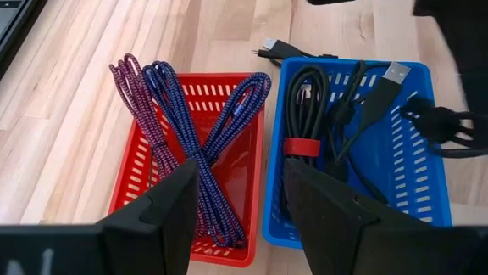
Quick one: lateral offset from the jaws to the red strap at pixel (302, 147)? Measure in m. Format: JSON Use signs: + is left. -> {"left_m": -0.054}
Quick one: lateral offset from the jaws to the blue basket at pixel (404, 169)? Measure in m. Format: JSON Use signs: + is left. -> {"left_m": -0.138}
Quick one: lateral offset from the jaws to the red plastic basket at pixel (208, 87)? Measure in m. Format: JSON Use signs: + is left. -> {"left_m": 0.020}
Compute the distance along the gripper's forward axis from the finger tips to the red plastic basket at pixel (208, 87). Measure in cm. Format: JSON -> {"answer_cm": 15.8}
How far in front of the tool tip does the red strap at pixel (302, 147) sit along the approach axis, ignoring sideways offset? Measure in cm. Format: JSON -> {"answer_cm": 9.8}
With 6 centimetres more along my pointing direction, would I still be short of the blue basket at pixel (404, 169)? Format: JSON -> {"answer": true}
